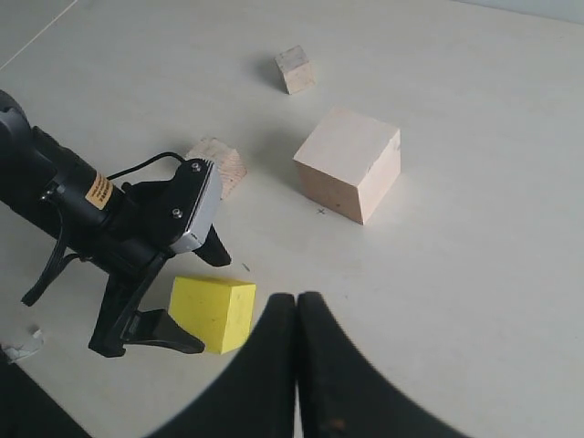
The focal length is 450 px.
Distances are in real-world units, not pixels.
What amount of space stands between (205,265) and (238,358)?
0.438m

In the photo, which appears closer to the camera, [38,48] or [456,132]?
[456,132]

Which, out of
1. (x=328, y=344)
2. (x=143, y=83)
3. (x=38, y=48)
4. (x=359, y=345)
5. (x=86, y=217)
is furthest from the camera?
(x=38, y=48)

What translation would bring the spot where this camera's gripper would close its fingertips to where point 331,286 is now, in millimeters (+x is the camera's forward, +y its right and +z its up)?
(347, 41, -54)

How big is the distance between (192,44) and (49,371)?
51.0 cm

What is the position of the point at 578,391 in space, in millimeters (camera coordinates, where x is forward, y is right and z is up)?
(375, 239, -158)

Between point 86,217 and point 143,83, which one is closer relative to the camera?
point 86,217

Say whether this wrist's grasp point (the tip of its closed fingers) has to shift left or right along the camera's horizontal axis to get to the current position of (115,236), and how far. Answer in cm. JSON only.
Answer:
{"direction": "left", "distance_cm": 12.5}

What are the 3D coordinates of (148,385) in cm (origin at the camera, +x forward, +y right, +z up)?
(45.4, -14.2, -18.4)

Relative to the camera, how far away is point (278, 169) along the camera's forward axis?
1.843 feet

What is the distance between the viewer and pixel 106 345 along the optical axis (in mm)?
312

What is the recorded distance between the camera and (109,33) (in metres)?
0.795

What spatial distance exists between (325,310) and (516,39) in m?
0.611

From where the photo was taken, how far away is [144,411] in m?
0.441

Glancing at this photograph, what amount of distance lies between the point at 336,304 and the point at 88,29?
2.234ft

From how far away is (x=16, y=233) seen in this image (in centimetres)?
59.6

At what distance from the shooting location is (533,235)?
0.452 m

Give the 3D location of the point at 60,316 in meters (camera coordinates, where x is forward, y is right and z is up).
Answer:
(0.517, -0.261, -0.131)

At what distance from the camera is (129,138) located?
646 millimetres

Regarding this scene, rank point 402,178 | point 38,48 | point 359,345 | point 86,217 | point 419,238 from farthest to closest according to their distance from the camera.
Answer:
point 38,48 → point 402,178 → point 419,238 → point 359,345 → point 86,217

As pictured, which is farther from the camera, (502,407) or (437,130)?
(437,130)

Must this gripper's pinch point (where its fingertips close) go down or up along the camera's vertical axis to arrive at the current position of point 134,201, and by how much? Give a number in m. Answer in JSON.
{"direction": "up", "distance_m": 0.034}

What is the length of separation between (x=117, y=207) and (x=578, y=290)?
0.407 metres

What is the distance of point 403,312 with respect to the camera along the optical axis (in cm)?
43.8

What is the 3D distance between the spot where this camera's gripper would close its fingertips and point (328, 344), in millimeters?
32

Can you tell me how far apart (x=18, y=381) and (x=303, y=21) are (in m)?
0.607

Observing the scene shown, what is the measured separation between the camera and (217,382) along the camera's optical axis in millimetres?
75
